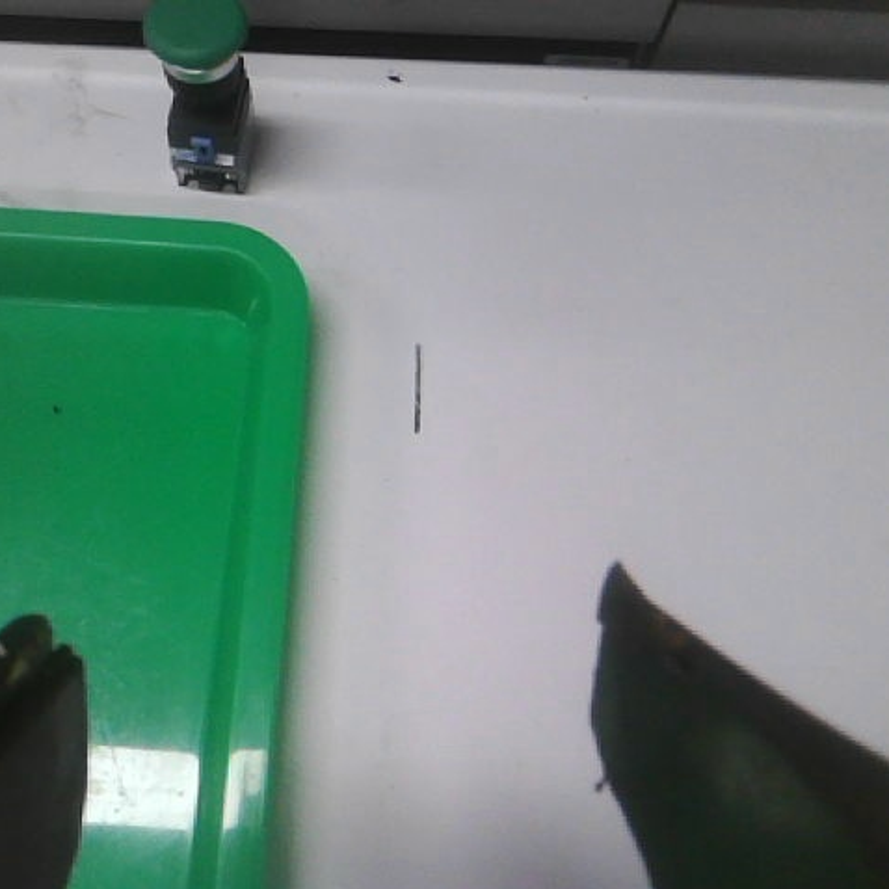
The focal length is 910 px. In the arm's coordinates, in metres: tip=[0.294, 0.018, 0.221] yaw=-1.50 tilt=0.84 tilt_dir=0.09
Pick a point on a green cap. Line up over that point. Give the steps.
Green cap: pixel (185, 32)
Where the gripper would land: (352, 815)
Gap right in the picture ≈ -0.050 m
Gap up in the picture ≈ 0.250 m
Picture right, in the arm's axes = (cos(yaw), sin(yaw)) = (cos(-1.50), sin(-1.50)) = (0.071, -0.997)
Picture up, in the arm's axes = (-sin(yaw), cos(yaw)) = (0.997, 0.071)
Move = gap right · picture right + gap up · picture up = -0.050 · (0.071, -0.997) + 0.250 · (0.997, 0.071) = (0.246, 0.068) m
Goal = tip + move = (0.294, 0.018) + (0.246, 0.068) = (0.540, 0.086) m
Length of the move = √(0.246² + 0.068²) = 0.255 m
Already lined up (within 0.02 m)? 0.255 ≥ 0.02, so no
